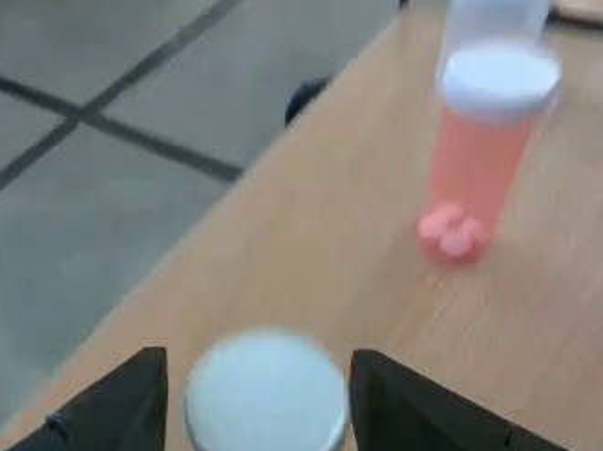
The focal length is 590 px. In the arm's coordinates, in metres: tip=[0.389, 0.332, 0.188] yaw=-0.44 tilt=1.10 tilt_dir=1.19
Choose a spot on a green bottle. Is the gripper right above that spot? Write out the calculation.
Green bottle: pixel (265, 448)
Spot straight below the gripper: (270, 378)
Error right in the image: about -0.001 m
Error up in the image: about -0.018 m
Image right, in the arm's axes = (cos(yaw), sin(yaw)) = (cos(-0.44), sin(-0.44)) = (0.905, -0.426)
Image up, in the arm's axes = (-sin(yaw), cos(yaw)) = (0.426, 0.905)
Move = error right * image right + error up * image up = -0.001 * (0.905, -0.426) + (-0.018) * (0.426, 0.905) = (-0.009, -0.016) m
Target = tip + move = (0.389, 0.332) + (-0.009, -0.016) = (0.380, 0.316) m
Distance to move = sqrt((-0.009)^2 + (-0.016)^2) = 0.018 m
Lined up (within 0.02 m)? 0.018 < 0.02, so yes
